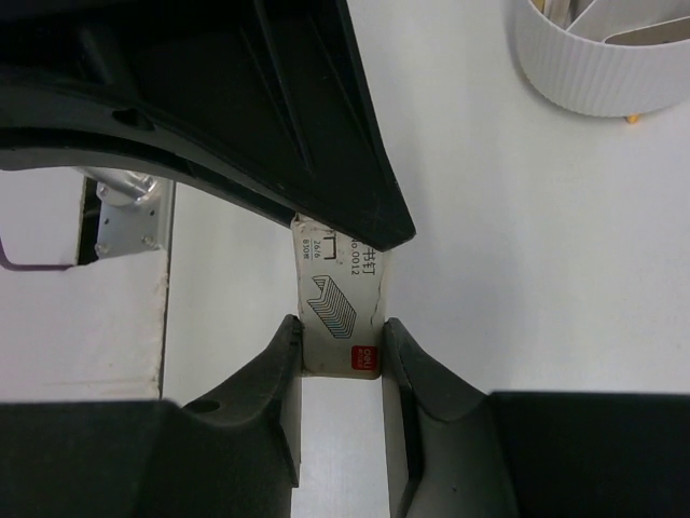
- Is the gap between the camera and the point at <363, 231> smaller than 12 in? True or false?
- true
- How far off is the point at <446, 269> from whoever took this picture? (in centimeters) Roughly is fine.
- 33 cm
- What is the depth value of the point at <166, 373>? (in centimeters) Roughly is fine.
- 39 cm
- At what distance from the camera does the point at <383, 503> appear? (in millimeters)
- 303 mm
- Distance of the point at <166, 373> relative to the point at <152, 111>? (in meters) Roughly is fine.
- 0.35 m
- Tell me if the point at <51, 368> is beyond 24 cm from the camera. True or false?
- true
